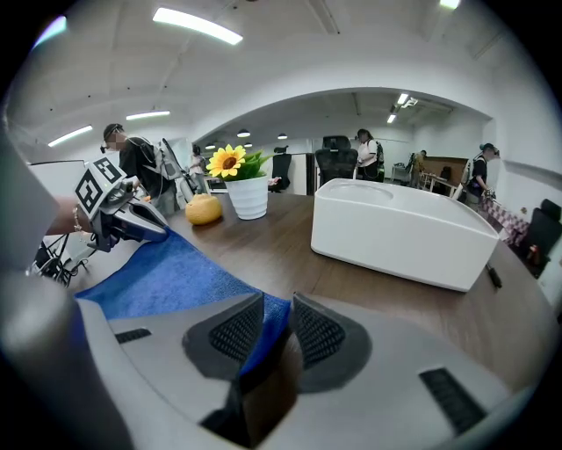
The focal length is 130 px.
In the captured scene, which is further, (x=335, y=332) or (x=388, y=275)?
(x=388, y=275)

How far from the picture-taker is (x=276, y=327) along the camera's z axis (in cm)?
10.3

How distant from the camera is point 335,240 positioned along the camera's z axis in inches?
6.47

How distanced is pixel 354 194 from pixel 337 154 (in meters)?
1.548

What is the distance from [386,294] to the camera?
0.115m

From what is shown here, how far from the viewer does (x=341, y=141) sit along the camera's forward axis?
1.237 meters

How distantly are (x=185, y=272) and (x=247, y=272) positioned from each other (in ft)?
0.294

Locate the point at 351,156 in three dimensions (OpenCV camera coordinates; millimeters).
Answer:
(811, -817, 1296)

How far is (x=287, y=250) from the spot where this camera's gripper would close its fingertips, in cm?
10.4

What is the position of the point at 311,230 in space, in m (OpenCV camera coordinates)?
(0.061, 0.004, 0.256)

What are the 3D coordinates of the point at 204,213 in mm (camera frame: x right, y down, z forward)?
(-188, -38, 300)

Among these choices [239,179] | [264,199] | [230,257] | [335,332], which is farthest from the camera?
[264,199]

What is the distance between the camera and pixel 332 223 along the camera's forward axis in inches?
6.25

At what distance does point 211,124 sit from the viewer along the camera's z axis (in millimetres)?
3091

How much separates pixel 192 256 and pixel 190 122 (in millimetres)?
5802

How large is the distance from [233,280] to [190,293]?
0.053 m

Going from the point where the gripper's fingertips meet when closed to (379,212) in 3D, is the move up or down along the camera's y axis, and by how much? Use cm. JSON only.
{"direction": "up", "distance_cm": 7.0}

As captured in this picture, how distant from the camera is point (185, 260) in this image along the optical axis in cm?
17.9

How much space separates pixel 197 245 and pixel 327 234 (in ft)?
0.768

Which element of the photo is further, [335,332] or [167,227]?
[167,227]

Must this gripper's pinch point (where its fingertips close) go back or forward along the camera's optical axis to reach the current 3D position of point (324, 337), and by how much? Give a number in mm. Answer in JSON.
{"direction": "back", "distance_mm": 41}

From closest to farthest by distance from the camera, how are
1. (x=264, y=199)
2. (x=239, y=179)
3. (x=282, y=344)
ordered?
(x=282, y=344) < (x=239, y=179) < (x=264, y=199)

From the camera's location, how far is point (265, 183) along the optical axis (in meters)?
0.296

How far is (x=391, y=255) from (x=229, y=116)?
4156mm

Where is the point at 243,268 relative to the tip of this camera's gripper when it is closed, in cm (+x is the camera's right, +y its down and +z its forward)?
(-4.4, 0.2, 6.9)

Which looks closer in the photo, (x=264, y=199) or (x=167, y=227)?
(x=167, y=227)

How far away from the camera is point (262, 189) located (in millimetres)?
298
